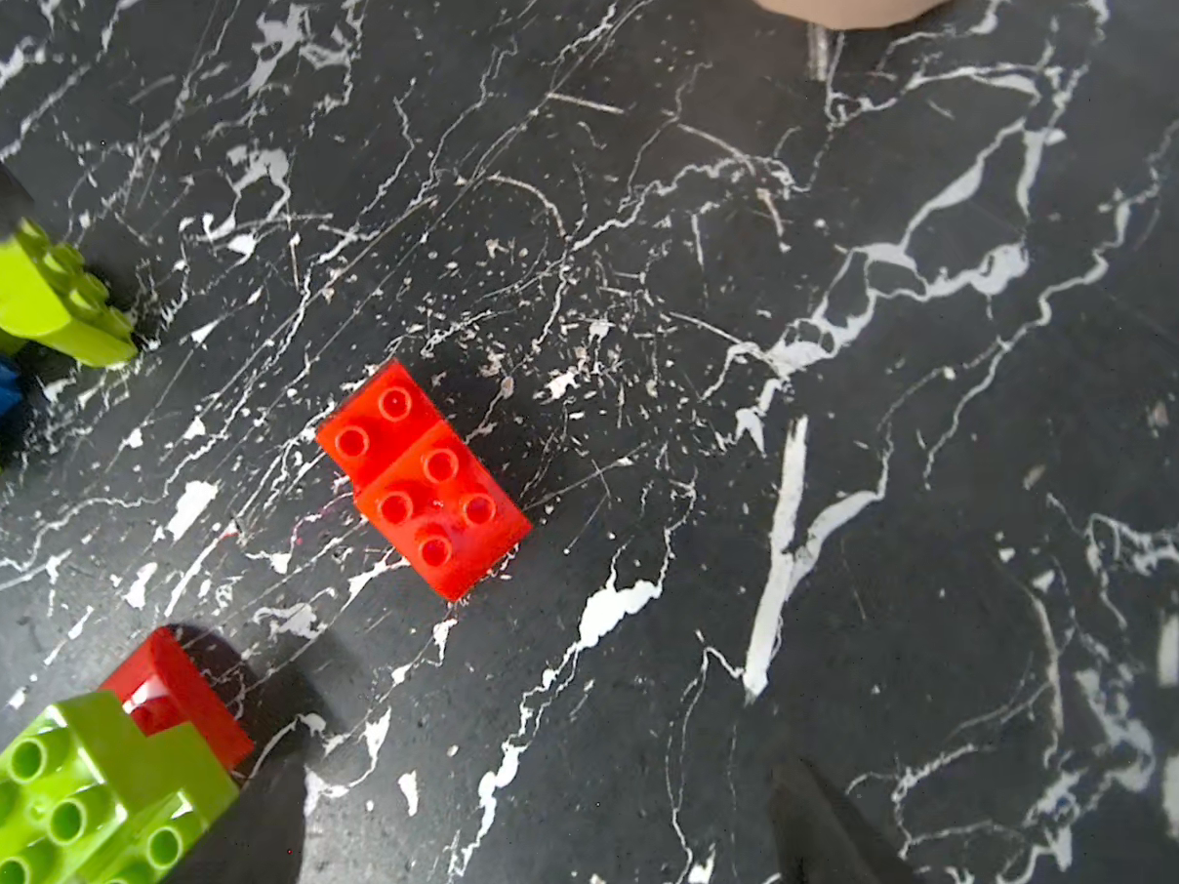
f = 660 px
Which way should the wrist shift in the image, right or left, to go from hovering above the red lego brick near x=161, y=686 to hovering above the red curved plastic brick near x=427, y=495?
Right
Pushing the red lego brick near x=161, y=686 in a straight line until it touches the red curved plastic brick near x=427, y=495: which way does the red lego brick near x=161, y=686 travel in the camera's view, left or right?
Right
